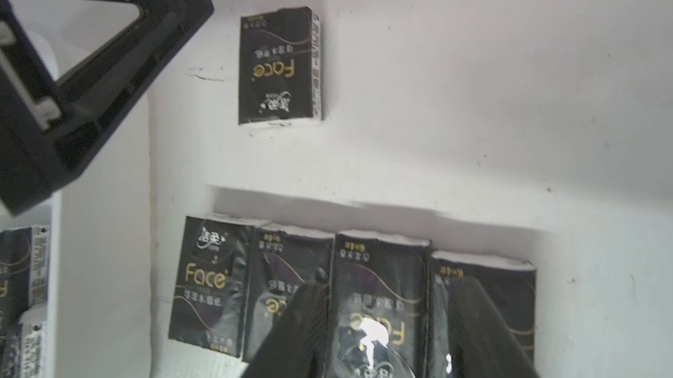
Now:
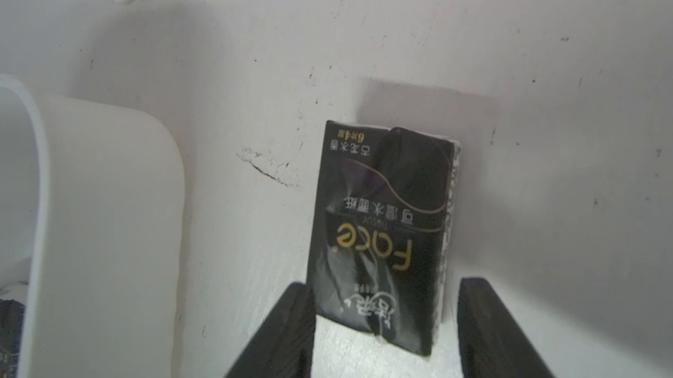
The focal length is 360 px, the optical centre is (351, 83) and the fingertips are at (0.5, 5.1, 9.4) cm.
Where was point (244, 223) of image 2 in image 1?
[195, 115]
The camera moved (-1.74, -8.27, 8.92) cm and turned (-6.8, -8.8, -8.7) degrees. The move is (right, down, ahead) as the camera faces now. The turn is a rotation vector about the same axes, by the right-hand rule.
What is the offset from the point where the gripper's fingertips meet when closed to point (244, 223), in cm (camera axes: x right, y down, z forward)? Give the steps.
Match in image 1: (195, 115)
Lens distortion: small
Without the rotation = (195, 115) rotated by (6.8, 8.8, 8.7) degrees = (257, 53)
Parallax in y = 53 - 223 = -170 px
Pixels from centre = 53 - 83 = -30 px
Depth = (focal length * move down - pixels from centre * move ahead) / parallax = (360 * (-8.27) - (-30) * 8.92) / (-170) = (-2977.2 - (-267.6)) / (-170) = -2709.6 / (-170) = 15.9 cm
Right of the camera ≈ -4.8 cm
Down from the camera ≈ 5.8 cm
From the fingertips = (right, down, depth) - fingertips = (-4.8, 5.8, 15.9) - (0.5, 5.1, 9.4) = (-5.3, 0.7, 6.5) cm
If I closed now, would that point be between the fingertips? no
